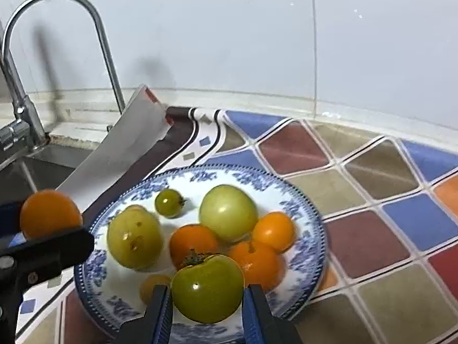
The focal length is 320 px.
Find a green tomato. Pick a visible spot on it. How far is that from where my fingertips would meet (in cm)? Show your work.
Where the fingertips would meet: pixel (209, 295), depth ≈ 12.9 cm
Green tomato: pixel (209, 288), depth ≈ 11.8 cm
Ahead = object depth - fingertip depth = 11.8 - 12.9 = -1.1 cm
Right of the fingertips ≈ 0.0 cm
Down from the fingertips ≈ -0.6 cm
Total distance = sqrt(ahead^2 + right^2 + down^2) = sqrt((-1.1)^2 + 0.0^2 + (-0.6)^2) = 1.3 cm
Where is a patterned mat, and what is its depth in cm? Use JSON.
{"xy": [436, 255], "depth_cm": 23.2}
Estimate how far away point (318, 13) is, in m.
0.285
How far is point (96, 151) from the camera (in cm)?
36.4
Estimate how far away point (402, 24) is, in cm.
24.5
